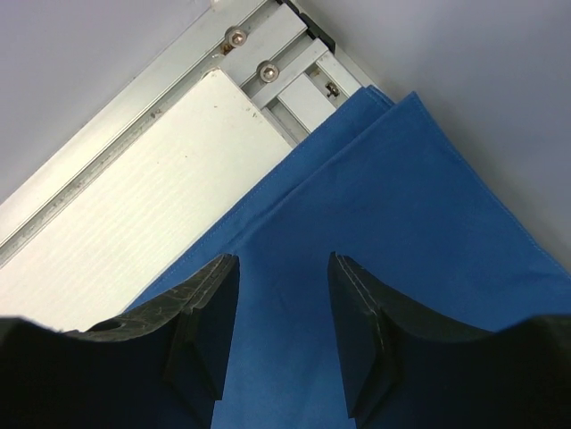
Operator: Which is more close to camera, point (469, 171) or point (293, 28)?
Robot: point (469, 171)
Operator: Is the metal rail at (291, 83) nearer to the camera than point (525, 203), or the other way round?
Robot: point (525, 203)
Operator: Please compute the straight-line distance between point (469, 171) and the metal rail at (291, 83). (in centimeters)
Robot: 10.5 cm
Operator: Give me the depth of point (76, 88). (in centimeters)
Robot: 19.0 cm
Operator: Find the distance between point (550, 242) and the camera. (in centimeters)
Robot: 17.0 cm
Operator: In this picture, how far from the camera is point (348, 222)? (in centimeters)
Robot: 17.5 cm
Operator: Give the depth of point (118, 139) relative to the camera. (in centimeters)
Robot: 20.1 cm
Operator: what is distance between point (118, 139) and point (293, 28)
(in centimeters)
Robot: 11.9 cm
